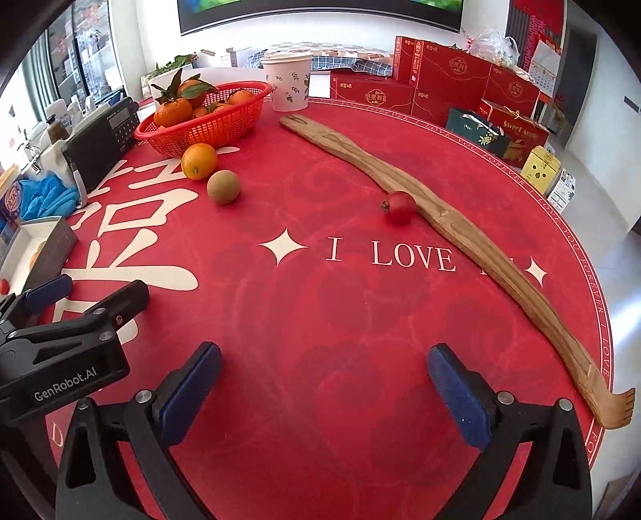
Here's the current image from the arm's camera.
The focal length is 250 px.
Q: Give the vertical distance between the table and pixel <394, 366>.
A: It's 0.000 m up.
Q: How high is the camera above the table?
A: The camera is at 0.115 m.
